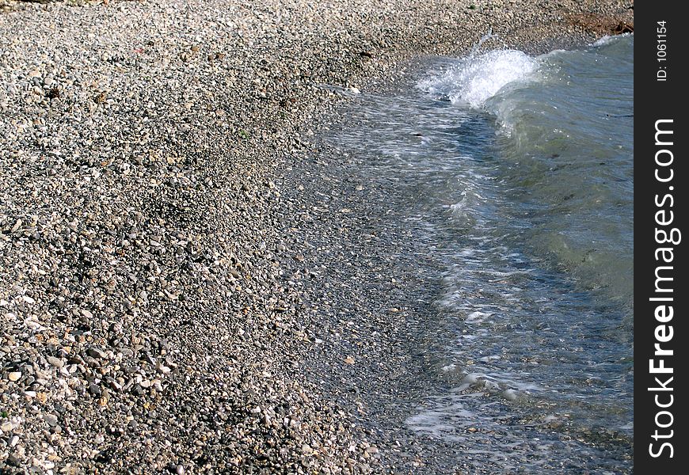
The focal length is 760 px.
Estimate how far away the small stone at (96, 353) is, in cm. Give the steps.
Edge pixels: (87, 349), (107, 358)
Actual span ~ 17.9 cm
Span in the image = sqrt((107 - 87)**2 + (358 - 349)**2) = 22 px
Distance from the camera = focal length * actual span / span in the image = 760 * 17.9 / 22 = 618.4 cm
